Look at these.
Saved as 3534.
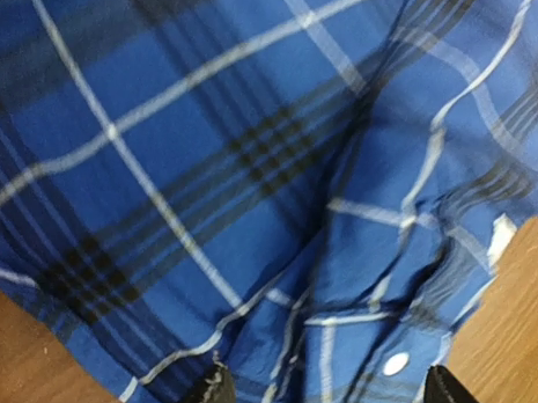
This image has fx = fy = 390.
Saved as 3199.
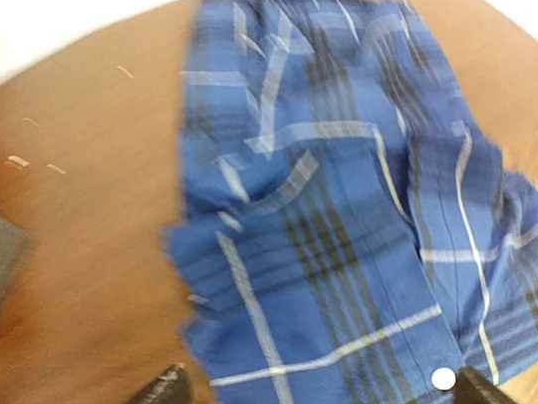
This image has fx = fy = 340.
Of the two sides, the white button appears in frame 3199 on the right.
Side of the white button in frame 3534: right.
